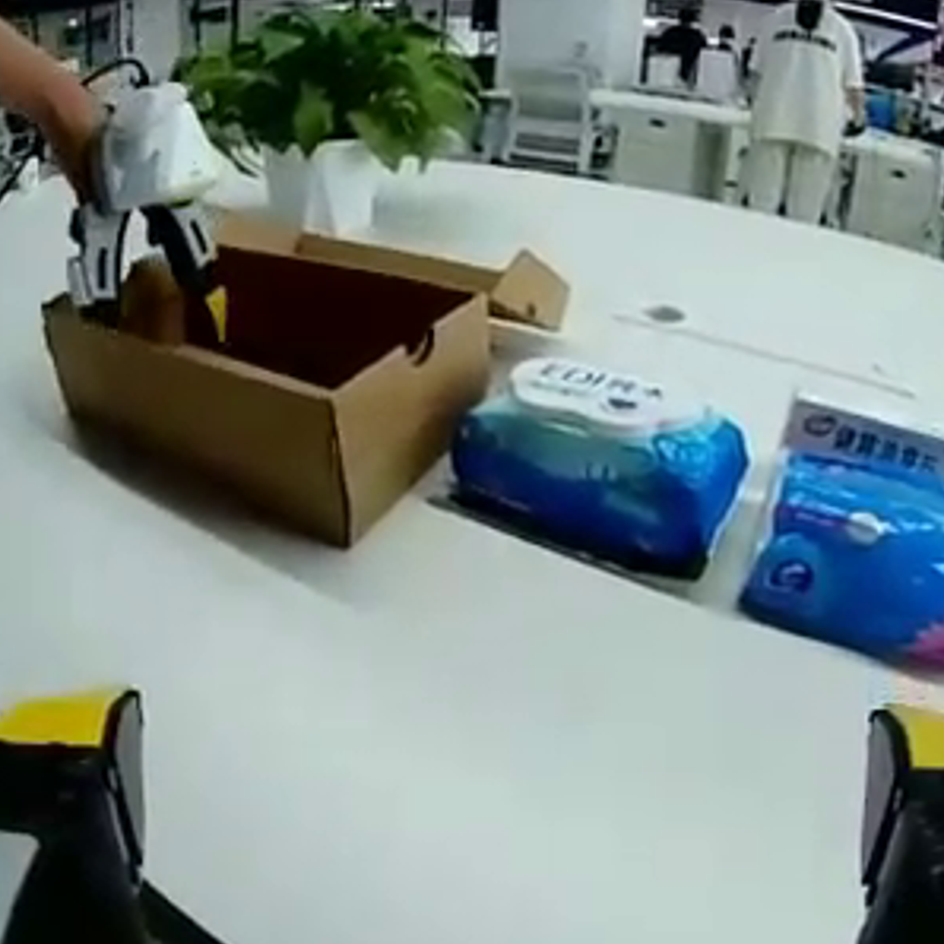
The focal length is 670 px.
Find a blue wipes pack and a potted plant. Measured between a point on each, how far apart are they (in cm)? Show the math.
Blue wipes pack: pixel (616, 467), depth: about 32.8 cm
Potted plant: pixel (334, 96), depth: about 69.5 cm
Difference across the image: about 45.7 cm
Depth difference = 69.5 - 32.8 = 36.7 cm
Straight-line distance = sqrt(difference across the image^2 + depth difference^2) = sqrt(45.7^2 + 36.7^2) = 58.6 cm
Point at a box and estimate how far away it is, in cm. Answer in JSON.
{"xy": [378, 327], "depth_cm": 45.5}
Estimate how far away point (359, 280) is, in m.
0.451
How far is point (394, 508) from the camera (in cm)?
36.9
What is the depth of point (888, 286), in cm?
78.0
